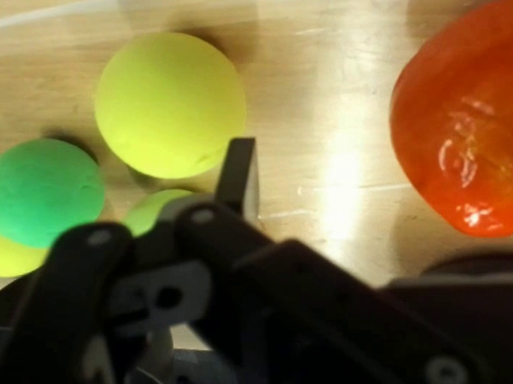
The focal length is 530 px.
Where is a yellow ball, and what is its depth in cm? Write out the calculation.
Position in the image: (171, 105)
Edges: (126, 163), (212, 46)
Span in pixels = √((212 - 126)² + (163 - 46)²) = 145 px
Real span ≈ 5.9 cm
Distance = focal length · real span / span in pixels = 530 · 5.9 / 145 = 21.6 cm
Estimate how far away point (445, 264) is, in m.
0.332
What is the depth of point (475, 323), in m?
0.086
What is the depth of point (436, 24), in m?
0.204
